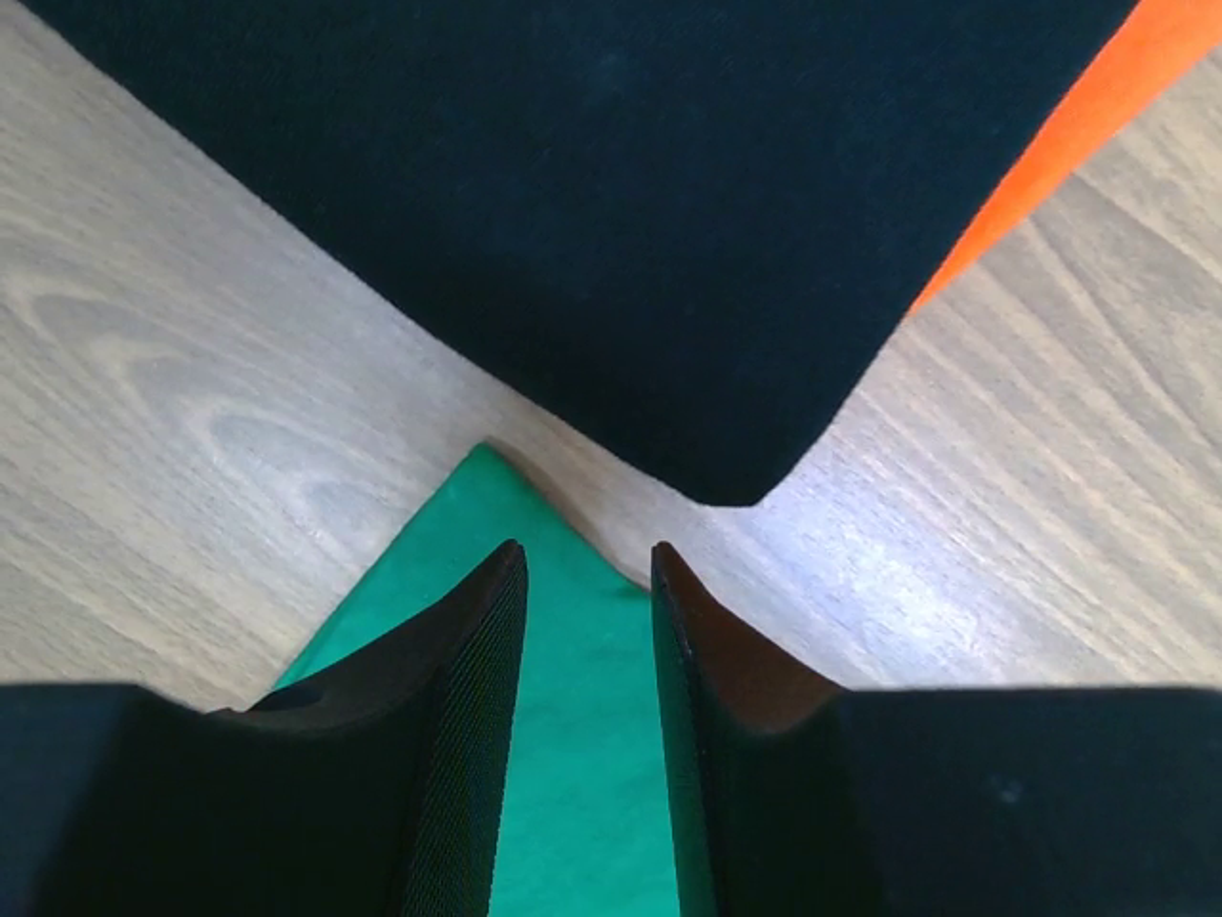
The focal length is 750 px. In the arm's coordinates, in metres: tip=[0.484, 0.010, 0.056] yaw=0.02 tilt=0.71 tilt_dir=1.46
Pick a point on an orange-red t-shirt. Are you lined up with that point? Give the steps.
Orange-red t-shirt: at (1089, 134)
Where the gripper would land if it went straight down: (573, 517)
Offset right in the image: about 0.094 m
Offset up in the image: about 0.081 m
Image right, in the arm's axes = (cos(yaw), sin(yaw)) = (cos(0.02), sin(0.02)) = (1.000, 0.020)
Image up, in the arm's axes = (-sin(yaw), cos(yaw)) = (-0.020, 1.000)
Move = offset right * image right + offset up * image up = 0.094 * (1.000, 0.020) + 0.081 * (-0.020, 1.000) = (0.092, 0.083) m
Target = tip + move = (0.484, 0.010) + (0.092, 0.083) = (0.576, 0.093) m
Distance to move = sqrt(0.092^2 + 0.083^2) = 0.124 m
Lined up (within 0.02 m)? 0.124 >= 0.02, so no
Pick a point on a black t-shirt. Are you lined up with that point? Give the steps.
Black t-shirt: at (575, 191)
Where the gripper would land if it went straight down: (573, 517)
Offset right in the image: about -0.004 m
Offset up in the image: about 0.061 m
Image right, in the arm's axes = (cos(yaw), sin(yaw)) = (cos(0.02), sin(0.02)) = (1.000, 0.020)
Image up, in the arm's axes = (-sin(yaw), cos(yaw)) = (-0.020, 1.000)
Move = offset right * image right + offset up * image up = -0.004 * (1.000, 0.020) + 0.061 * (-0.020, 1.000) = (-0.005, 0.061) m
Target = tip + move = (0.484, 0.010) + (-0.005, 0.061) = (0.479, 0.071) m
Distance to move = sqrt((-0.005)^2 + 0.061^2) = 0.061 m
Lined up (within 0.02 m)? 0.061 >= 0.02, so no
